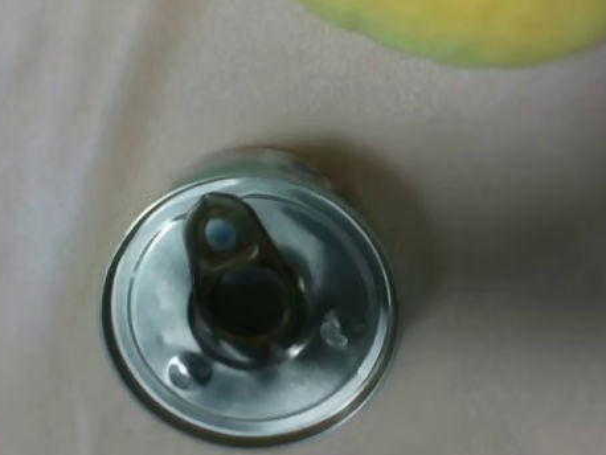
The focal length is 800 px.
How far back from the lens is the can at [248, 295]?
The can at [248, 295] is at a depth of 17 cm.

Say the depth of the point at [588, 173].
The camera's distance to the point at [588, 173] comes out to 18 cm.

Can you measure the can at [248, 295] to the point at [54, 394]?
A straight line from the can at [248, 295] to the point at [54, 394] would be 6 cm long.

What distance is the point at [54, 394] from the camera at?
The photo places the point at [54, 394] at a depth of 19 cm.

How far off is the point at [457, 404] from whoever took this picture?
The camera depth at the point at [457, 404] is 19 cm.

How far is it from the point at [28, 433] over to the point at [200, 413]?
Straight-line distance, the point at [28, 433] to the point at [200, 413]: 5 cm.

